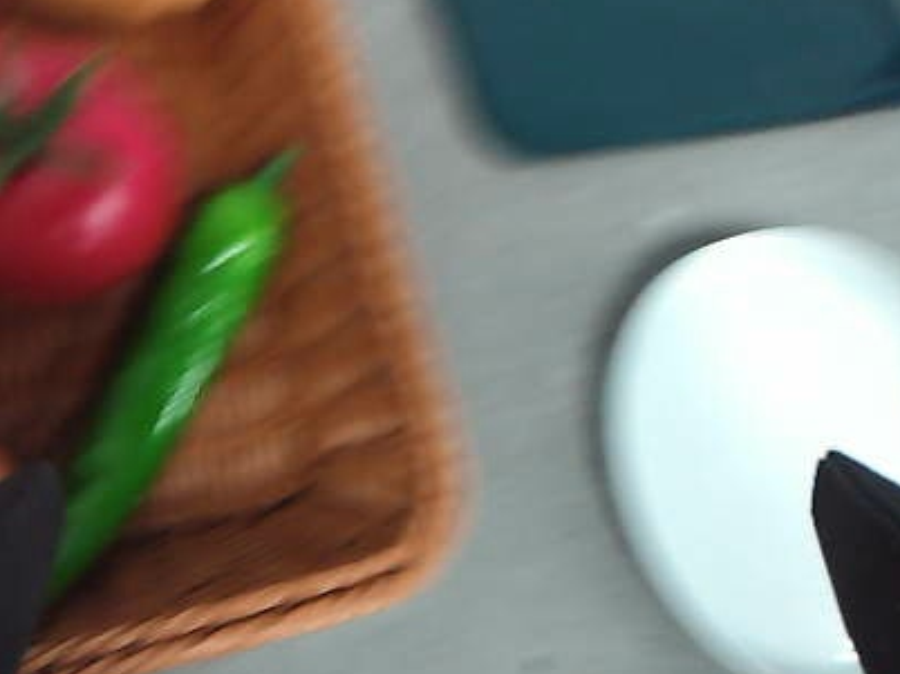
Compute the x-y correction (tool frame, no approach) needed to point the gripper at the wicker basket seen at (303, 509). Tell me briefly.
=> 4.6cm left and 12.5cm down in the gripper frame.
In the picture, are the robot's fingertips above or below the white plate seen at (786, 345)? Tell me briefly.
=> In the picture, the robot's fingertips are below the white plate seen at (786, 345).
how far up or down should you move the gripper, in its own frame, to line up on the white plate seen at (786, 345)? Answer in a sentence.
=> Shift 12.0cm down.
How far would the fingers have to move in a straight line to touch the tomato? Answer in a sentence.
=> I'd put it at 20.7cm.
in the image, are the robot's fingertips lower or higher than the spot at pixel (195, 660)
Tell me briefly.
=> In the image, the robot's fingertips appear higher than the spot at pixel (195, 660).
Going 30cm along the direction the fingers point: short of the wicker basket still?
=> nope
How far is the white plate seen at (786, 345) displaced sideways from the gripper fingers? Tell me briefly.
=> Best guess: 14.4cm right.
